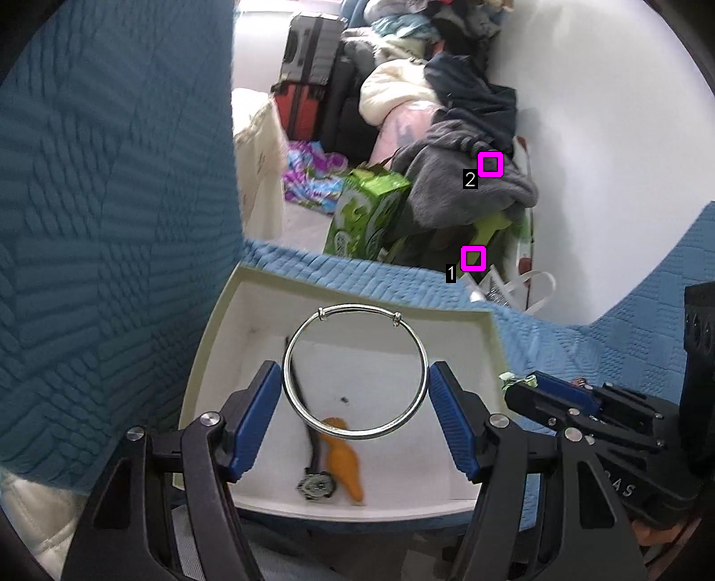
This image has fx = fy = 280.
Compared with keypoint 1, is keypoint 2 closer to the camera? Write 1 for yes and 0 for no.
1
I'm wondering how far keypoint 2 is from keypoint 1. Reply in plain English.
Looks like 265 millimeters.
